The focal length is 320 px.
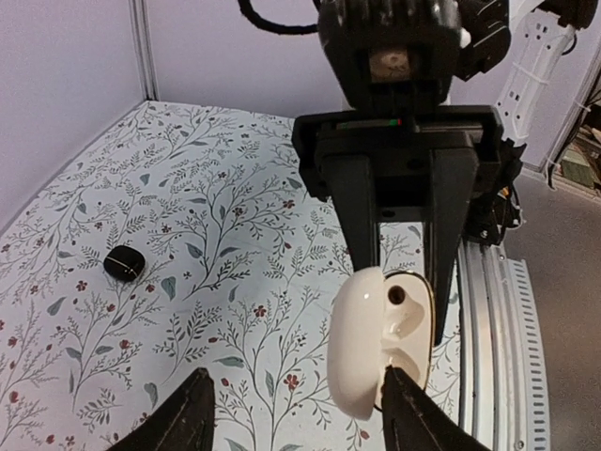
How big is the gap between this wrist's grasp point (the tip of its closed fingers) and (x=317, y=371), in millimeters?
235

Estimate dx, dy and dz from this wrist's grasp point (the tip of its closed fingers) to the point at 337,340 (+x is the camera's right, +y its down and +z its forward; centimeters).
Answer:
(1.2, -1.4, 0.2)

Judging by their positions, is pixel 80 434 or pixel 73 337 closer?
pixel 80 434

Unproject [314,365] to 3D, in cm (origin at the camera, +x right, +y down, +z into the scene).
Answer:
(1.7, 14.9, 31.0)

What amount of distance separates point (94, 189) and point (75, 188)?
0.043 m

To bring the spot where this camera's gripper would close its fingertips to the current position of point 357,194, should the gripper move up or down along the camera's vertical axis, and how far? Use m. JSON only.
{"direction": "up", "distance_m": 0.062}

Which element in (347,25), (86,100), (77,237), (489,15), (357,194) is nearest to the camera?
(347,25)

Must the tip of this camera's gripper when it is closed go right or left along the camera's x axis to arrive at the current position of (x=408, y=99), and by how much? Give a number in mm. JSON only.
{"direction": "right", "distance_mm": 37}

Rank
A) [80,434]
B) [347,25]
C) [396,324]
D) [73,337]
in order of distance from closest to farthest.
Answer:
[347,25]
[396,324]
[80,434]
[73,337]

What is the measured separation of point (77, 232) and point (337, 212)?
0.442 metres

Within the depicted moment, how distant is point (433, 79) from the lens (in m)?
0.084

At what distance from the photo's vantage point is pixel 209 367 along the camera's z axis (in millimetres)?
298

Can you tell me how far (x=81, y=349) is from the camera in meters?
0.287

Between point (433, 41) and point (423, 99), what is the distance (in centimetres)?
3.3

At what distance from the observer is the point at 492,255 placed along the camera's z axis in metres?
0.428

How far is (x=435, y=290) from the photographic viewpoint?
11.4 centimetres

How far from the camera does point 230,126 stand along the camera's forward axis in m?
0.626

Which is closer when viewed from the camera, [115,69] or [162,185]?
[162,185]

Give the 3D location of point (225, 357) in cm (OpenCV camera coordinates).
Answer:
(-7.5, 14.1, 30.7)

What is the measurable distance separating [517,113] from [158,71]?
0.793 m

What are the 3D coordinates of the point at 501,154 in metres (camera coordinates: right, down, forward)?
(0.291, -0.095, 0.388)

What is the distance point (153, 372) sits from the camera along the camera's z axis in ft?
0.935

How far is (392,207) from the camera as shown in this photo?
16.6 cm

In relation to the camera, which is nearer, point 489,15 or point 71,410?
point 489,15

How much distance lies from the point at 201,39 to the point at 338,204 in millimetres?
693

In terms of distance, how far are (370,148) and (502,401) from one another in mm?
342

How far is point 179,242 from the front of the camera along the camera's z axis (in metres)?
0.409
